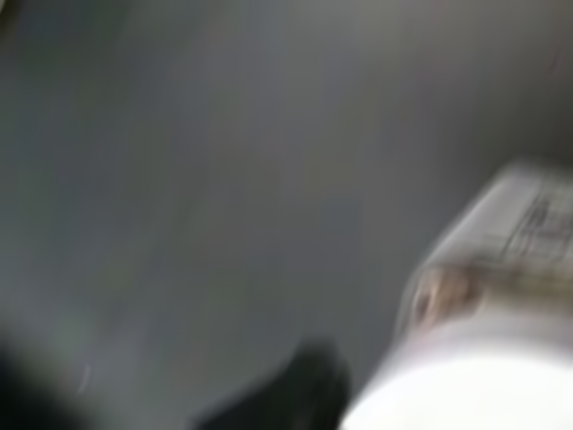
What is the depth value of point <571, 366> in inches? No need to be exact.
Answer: 3 inches
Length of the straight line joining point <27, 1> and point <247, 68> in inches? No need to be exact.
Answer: 2 inches
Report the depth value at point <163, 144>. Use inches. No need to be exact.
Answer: 8 inches
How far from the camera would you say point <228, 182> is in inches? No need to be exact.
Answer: 8 inches
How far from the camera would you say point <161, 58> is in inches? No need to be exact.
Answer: 8 inches
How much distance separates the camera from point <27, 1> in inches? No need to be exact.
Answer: 8 inches
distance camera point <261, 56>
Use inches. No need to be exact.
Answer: 8 inches
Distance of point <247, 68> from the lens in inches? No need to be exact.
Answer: 8 inches
